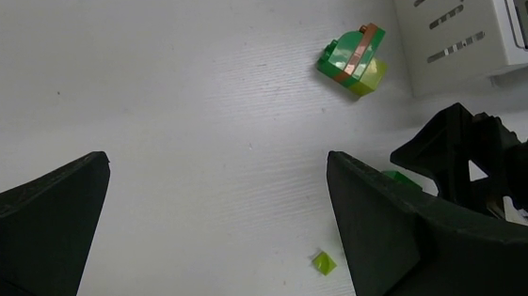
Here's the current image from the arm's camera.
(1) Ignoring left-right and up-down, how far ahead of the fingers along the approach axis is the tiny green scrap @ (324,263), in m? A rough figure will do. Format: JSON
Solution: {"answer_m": 0.04}
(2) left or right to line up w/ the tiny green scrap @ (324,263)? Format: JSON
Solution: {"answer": "right"}
